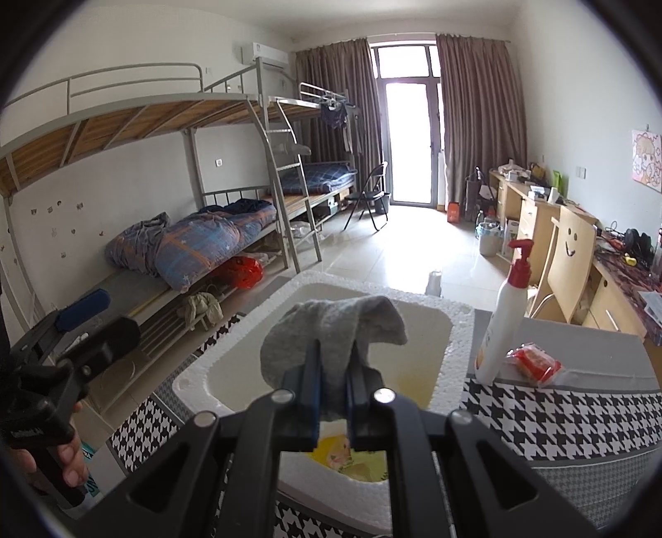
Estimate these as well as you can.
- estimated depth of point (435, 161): 315.9 cm
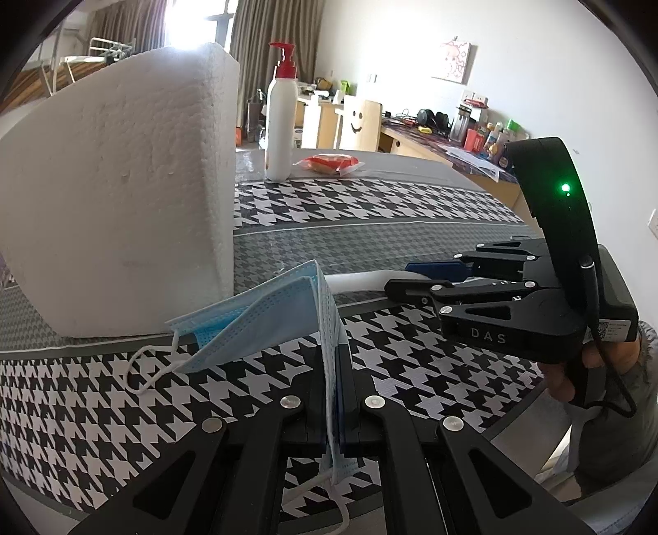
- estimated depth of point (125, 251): 9.3 cm
